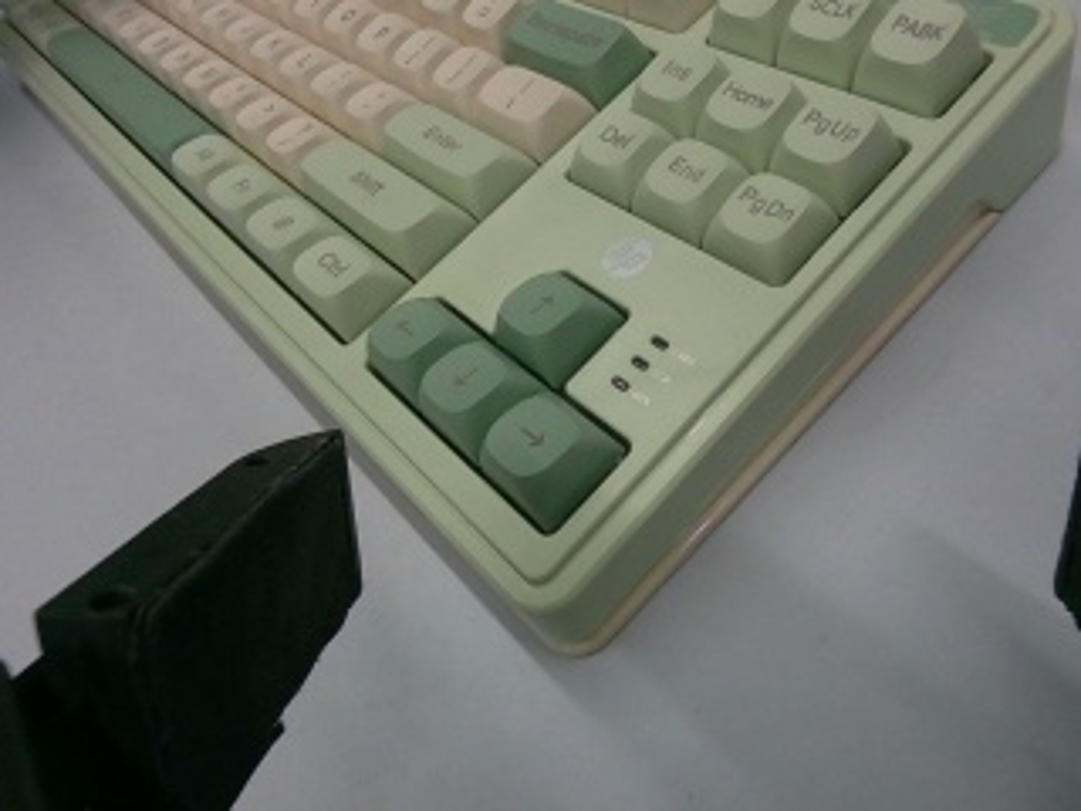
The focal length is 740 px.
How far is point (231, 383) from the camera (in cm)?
17.9
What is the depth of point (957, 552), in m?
0.12
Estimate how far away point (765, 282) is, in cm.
12.7
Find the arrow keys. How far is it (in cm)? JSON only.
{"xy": [498, 383], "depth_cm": 12.3}
